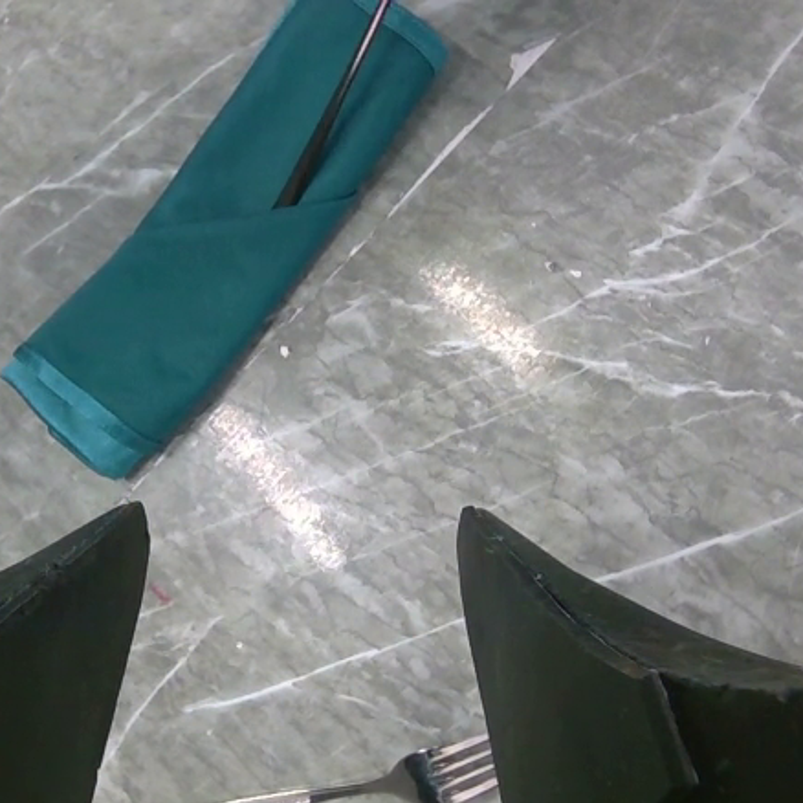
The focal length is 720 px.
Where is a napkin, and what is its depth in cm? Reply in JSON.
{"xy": [219, 275], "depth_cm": 32.6}
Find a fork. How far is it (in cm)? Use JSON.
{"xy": [329, 792], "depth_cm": 31.2}
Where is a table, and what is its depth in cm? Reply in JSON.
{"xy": [640, 367], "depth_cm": 28.3}
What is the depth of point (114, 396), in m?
0.34
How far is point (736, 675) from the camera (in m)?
0.06
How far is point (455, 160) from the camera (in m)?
0.31
